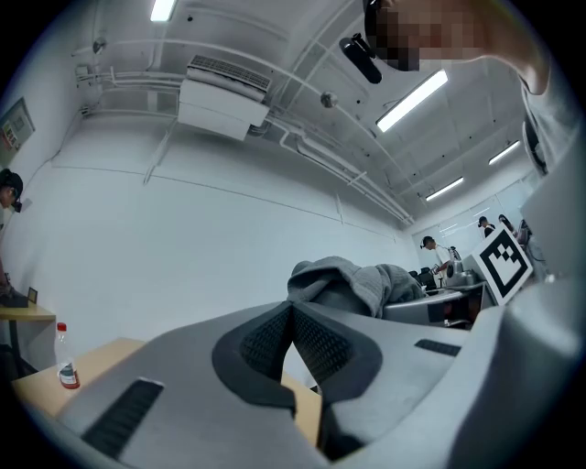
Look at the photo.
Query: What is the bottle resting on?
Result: The bottle is on a light wooden table.
Query: Out of the cloth located at (352, 281) and the surface at (381, 237), which is closer in?
Result: the cloth located at (352, 281)
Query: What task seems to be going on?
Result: Possibly handling a grey cloth
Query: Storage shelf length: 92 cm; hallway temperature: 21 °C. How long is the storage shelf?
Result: 92 cm
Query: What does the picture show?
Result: A fisheye view from a gripper in a white-walled room, with a grey cloth beyond the jaws, a bottle on a table and several people around.
